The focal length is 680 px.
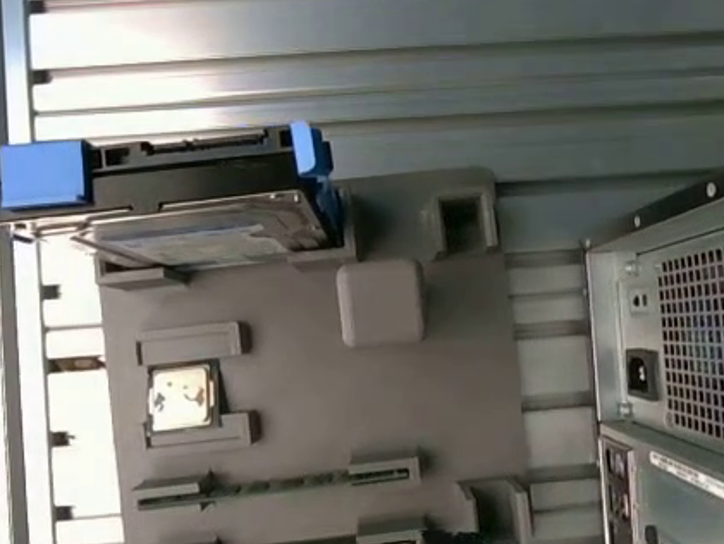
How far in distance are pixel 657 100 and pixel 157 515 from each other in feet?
1.173

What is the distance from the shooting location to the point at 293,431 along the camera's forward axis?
1.193 ft

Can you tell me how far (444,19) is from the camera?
38.6 centimetres

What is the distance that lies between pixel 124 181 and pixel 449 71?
219 millimetres

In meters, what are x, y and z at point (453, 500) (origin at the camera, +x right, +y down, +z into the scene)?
(0.049, 0.122, 0.357)

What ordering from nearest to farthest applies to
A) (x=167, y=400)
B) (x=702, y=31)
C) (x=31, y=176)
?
1. (x=31, y=176)
2. (x=167, y=400)
3. (x=702, y=31)

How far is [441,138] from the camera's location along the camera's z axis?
1.248 feet

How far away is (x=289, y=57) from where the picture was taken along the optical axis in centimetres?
38.8

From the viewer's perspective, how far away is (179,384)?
36.0 cm

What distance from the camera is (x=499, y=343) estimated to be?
365 millimetres

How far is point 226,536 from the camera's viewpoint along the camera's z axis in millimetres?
361

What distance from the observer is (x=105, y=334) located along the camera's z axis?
37.2 centimetres

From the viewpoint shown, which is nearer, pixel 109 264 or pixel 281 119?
pixel 109 264

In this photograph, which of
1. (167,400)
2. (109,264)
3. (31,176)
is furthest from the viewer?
(167,400)

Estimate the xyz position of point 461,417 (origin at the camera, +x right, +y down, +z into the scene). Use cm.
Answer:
(5.4, 7.8, 36.1)

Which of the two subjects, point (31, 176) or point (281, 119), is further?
point (281, 119)

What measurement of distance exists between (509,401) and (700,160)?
17.5 centimetres

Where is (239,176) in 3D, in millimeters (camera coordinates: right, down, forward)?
(-39, -31, 225)

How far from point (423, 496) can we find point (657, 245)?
17.6 centimetres

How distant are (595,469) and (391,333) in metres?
0.201

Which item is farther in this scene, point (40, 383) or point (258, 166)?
point (40, 383)

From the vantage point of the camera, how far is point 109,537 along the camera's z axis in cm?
37.0

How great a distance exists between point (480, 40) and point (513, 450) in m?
0.228
